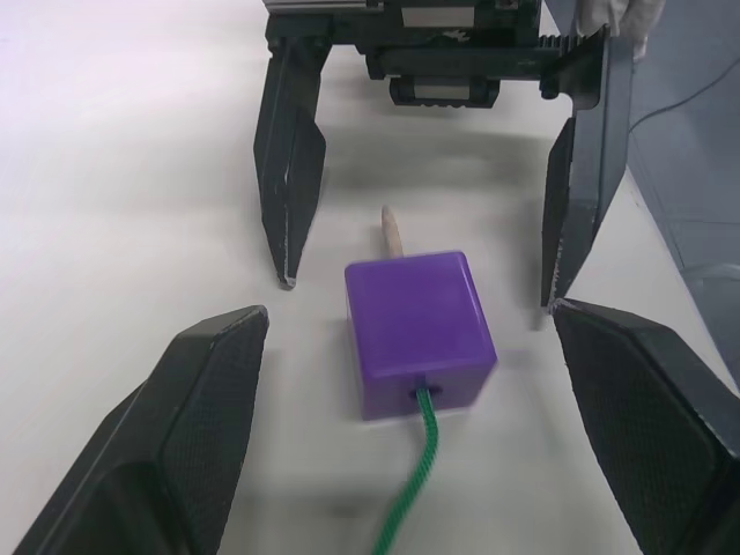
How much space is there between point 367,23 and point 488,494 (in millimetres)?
126

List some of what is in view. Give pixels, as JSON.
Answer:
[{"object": "green lace", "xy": [424, 465]}]

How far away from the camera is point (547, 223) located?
126 mm

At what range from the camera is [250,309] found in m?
0.096

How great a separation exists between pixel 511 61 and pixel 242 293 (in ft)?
0.350

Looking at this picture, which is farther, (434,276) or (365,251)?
(365,251)

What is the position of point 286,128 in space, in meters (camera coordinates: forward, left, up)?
(0.135, 0.025, 0.044)

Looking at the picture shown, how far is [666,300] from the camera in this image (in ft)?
0.429

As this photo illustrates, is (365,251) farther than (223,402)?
Yes

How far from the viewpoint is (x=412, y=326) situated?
0.318ft

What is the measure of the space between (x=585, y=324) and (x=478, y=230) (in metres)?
0.066

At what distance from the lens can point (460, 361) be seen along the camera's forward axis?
0.093 meters

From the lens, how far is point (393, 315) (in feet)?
0.324

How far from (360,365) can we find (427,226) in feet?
0.223

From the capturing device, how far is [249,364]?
3.45 inches

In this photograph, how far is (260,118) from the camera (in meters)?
0.136

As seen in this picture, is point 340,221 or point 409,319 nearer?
point 409,319

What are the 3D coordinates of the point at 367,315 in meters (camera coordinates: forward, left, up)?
(0.099, 0.001, -0.008)
